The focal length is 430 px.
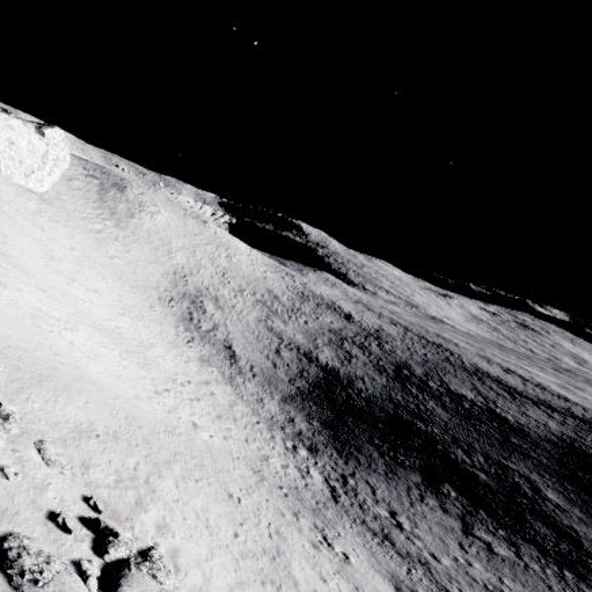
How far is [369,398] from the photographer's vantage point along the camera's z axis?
2186 inches

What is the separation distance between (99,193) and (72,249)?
2495 cm

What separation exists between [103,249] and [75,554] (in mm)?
45805

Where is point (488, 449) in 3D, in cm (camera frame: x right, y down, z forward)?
(2049, 1632, 5116)

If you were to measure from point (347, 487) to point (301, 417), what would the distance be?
11.7 m

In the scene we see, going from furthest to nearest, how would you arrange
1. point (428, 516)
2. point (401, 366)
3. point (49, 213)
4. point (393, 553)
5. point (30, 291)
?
point (401, 366) → point (49, 213) → point (428, 516) → point (393, 553) → point (30, 291)

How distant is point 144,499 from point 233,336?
133 feet

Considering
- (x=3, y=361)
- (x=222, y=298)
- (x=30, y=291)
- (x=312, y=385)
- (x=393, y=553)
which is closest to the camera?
(x=3, y=361)

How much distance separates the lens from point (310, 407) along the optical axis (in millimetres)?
48676

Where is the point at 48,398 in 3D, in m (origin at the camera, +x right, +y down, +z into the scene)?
(-9.37, 3.85, 15.86)

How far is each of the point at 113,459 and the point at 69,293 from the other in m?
17.9

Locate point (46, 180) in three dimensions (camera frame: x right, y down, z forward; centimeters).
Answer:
(-3003, -1382, 4832)

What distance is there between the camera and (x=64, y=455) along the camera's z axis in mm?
13444

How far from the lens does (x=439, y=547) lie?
2969 centimetres

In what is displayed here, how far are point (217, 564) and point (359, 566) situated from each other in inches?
423

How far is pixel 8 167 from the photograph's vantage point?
42.2 m

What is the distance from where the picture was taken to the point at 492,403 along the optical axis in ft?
224

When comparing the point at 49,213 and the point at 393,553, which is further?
the point at 49,213

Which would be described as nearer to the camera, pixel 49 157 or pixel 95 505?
pixel 95 505

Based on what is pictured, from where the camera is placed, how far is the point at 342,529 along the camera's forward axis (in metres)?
26.4

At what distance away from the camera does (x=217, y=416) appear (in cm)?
3361

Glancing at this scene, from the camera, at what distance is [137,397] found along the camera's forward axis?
79.8 feet
